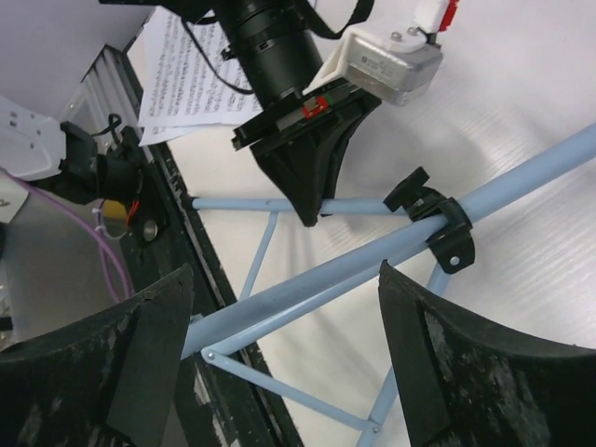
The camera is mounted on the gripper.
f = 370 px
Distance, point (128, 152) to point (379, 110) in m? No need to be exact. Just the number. 0.40
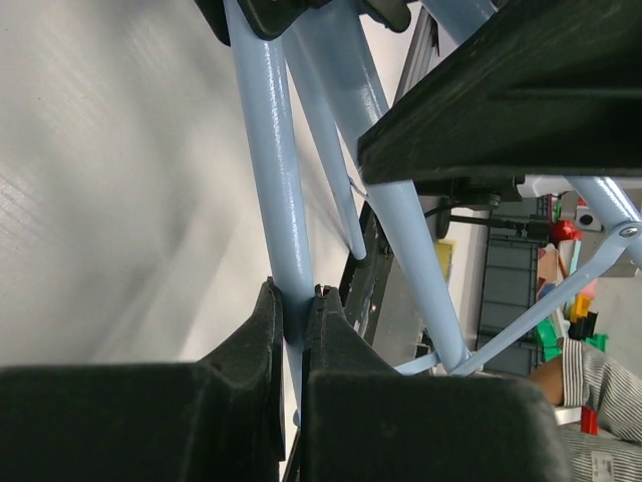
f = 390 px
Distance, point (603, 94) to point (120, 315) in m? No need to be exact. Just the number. 0.16
